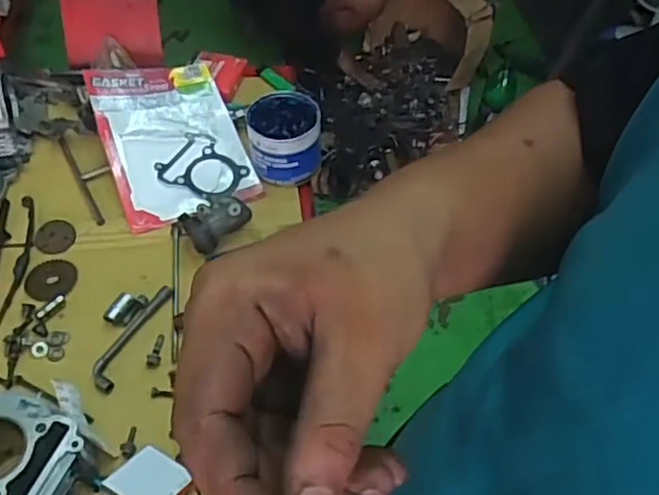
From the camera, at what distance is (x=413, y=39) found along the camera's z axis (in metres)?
2.37

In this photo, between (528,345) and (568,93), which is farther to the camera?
(568,93)

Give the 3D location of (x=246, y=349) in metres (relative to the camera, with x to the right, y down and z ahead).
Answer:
(-0.026, 0.032, 0.201)

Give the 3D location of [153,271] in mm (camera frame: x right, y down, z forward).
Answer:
(-228, 30, 842)

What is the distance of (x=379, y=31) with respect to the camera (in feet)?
7.52

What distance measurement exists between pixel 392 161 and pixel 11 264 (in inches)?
49.96

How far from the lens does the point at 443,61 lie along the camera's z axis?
2.31m

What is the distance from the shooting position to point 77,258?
2.757 feet

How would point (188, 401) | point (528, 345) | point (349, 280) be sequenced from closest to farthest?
1. point (188, 401)
2. point (349, 280)
3. point (528, 345)

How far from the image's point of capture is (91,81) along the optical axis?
947 millimetres

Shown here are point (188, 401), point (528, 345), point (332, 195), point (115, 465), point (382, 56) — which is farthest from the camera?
point (382, 56)

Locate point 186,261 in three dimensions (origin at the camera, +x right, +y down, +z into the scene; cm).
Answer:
(-18.9, 1.8, 85.8)

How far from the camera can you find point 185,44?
2.19m

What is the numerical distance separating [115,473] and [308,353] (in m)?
0.51

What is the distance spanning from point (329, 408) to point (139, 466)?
0.52m

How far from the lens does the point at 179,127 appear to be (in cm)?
96.2

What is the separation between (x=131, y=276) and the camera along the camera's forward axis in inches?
32.88

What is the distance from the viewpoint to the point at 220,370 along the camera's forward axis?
0.642 ft

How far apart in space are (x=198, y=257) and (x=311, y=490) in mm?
666

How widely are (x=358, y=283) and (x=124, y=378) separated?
1.926 feet

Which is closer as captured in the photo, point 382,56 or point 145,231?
point 145,231

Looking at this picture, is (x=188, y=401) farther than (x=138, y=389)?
No

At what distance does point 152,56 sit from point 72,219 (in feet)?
1.28
